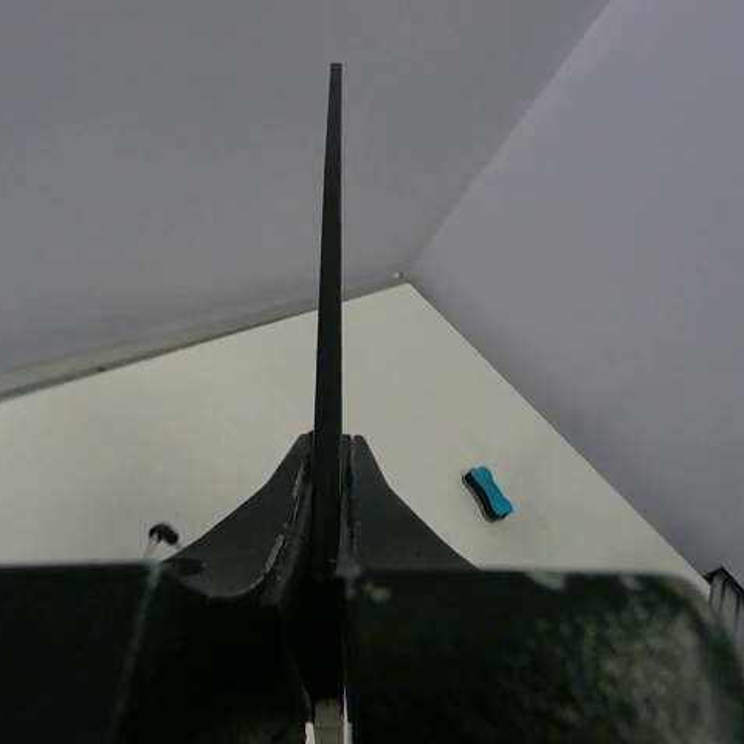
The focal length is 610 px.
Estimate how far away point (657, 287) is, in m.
0.925
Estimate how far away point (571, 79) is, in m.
0.914
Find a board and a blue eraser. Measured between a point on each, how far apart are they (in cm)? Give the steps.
Board: at (385, 372), depth ≈ 87.7 cm
Blue eraser: at (489, 493), depth ≈ 77.6 cm
Offset across the image ≈ 20.1 cm
Depth offset = 87.7 − 77.6 = 10.1 cm
Straight-line distance = √(offset across the image² + depth offset²) = √(20.1² + 10.1²) = 22.5 cm
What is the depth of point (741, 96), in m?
0.804
